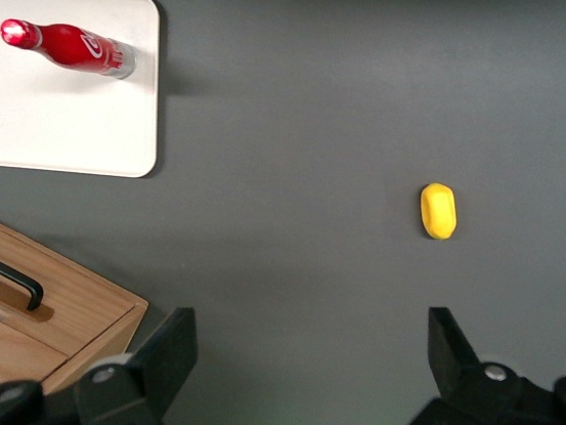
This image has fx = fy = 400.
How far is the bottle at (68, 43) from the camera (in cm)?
46.7
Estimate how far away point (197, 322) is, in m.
0.632
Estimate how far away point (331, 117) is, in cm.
58.1
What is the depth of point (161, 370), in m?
0.112
